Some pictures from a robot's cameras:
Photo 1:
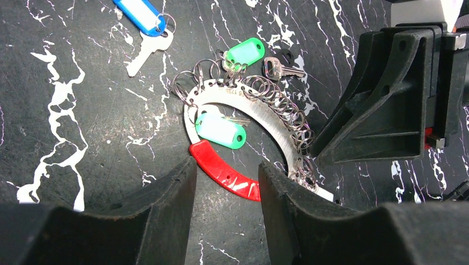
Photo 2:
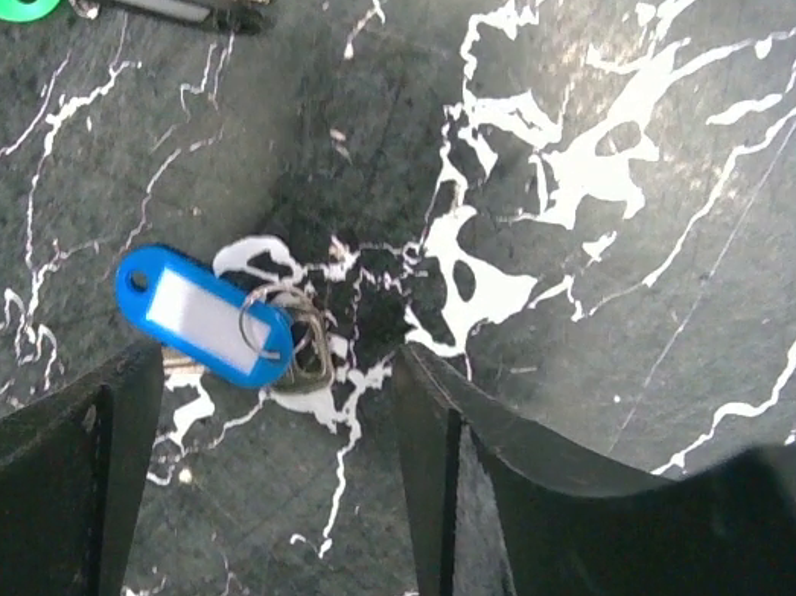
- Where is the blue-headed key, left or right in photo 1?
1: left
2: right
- 1
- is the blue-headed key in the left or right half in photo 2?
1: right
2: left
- 2
